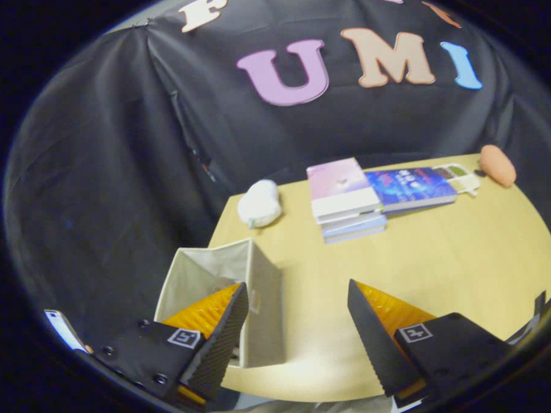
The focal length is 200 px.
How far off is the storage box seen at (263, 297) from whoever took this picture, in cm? 31.4 cm
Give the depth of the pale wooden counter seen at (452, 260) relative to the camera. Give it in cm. 30.1 cm
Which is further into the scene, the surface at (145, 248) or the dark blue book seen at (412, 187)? The surface at (145, 248)
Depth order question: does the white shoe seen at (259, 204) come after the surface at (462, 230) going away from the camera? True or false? True
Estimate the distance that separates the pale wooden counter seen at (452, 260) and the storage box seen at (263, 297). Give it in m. 0.421 m
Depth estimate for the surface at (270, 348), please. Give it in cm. 25.5 cm
